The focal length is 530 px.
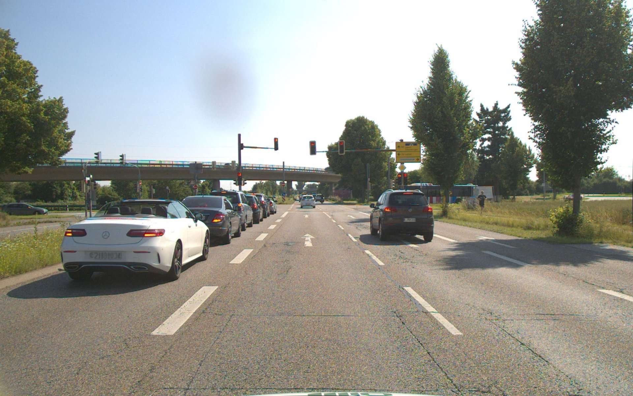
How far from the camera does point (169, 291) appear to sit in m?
8.37

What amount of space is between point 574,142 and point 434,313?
53.6 ft

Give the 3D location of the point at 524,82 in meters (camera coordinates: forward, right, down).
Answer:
(21.93, 8.37, -4.40)

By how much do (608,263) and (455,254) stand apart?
3.53 metres

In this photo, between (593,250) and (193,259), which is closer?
(193,259)

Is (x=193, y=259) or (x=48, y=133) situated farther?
(x=48, y=133)

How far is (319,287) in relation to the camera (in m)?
8.77

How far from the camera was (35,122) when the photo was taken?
39312 mm

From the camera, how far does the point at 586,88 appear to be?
20325 mm

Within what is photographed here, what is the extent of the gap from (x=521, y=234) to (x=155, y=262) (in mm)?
16526

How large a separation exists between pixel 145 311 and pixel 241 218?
41.6 ft

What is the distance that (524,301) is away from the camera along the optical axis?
25.4ft

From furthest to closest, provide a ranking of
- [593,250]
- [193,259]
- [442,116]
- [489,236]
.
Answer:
[442,116]
[489,236]
[593,250]
[193,259]

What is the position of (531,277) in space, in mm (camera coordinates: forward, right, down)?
(10204, 4029, 1504)

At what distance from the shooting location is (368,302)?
7.60m

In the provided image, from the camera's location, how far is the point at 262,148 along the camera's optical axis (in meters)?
50.8

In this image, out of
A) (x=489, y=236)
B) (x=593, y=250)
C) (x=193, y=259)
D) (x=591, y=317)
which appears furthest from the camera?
(x=489, y=236)

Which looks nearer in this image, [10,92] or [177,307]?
[177,307]

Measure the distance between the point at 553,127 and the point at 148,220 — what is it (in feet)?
56.9

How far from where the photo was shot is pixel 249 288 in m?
8.52

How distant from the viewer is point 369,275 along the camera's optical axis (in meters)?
10.1

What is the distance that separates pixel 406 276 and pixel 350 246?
562 centimetres

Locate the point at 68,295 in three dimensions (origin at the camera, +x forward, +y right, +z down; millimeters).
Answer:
(8122, -3858, 1457)
